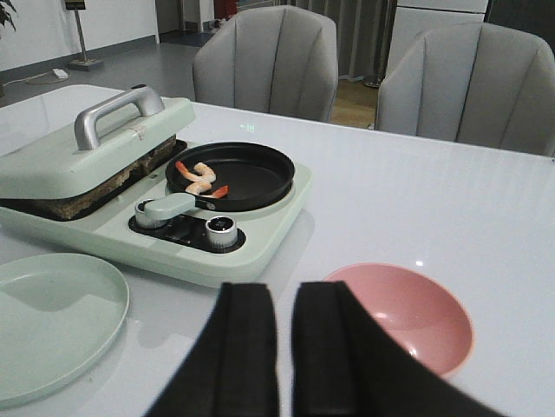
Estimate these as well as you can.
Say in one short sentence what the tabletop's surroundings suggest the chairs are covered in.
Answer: The chairs seem to be covered in a soft grey fabric or leather-like upholstery.
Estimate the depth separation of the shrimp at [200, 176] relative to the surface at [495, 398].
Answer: around 7.4 inches
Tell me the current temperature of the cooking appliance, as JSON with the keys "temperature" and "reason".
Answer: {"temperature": null, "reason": "The photo can't show how hot the appliance is."}
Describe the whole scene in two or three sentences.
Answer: A white table holds a pale green cooking appliance with a lidded section and a black pan containing shrimp, along with a pale green plate and a pink bowl. Grey upholstered chairs stand on the far side of the table. Dark, blurry gripper fingers reach in from the bottom edge.
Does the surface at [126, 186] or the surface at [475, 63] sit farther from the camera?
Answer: the surface at [475, 63]
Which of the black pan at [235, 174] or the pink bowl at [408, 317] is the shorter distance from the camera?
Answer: the pink bowl
